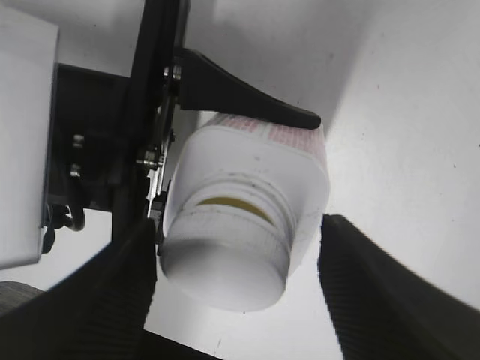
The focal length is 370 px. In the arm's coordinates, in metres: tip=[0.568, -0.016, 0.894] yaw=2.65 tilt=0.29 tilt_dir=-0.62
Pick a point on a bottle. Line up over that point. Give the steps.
Bottle: pixel (247, 199)
Going straight down, the gripper lands at: (238, 243)
Offset right in the image ≈ 0.003 m
Offset up in the image ≈ 0.019 m
Image right, in the arm's axes = (cos(yaw), sin(yaw)) = (cos(2.65), sin(2.65)) = (-0.882, 0.472)
Image up, in the arm's axes = (-sin(yaw), cos(yaw)) = (-0.472, -0.882)
Move = offset right · image right + offset up · image up = 0.003 · (-0.882, 0.472) + 0.019 · (-0.472, -0.882) = (-0.012, -0.015) m
Goal = tip + move = (0.568, -0.016) + (-0.012, -0.015) = (0.556, -0.031) m
Distance to move = √((-0.012)² + (-0.015)²) = 0.019 m
Already lined up (within 0.02 m)? 0.019 < 0.02, so yes
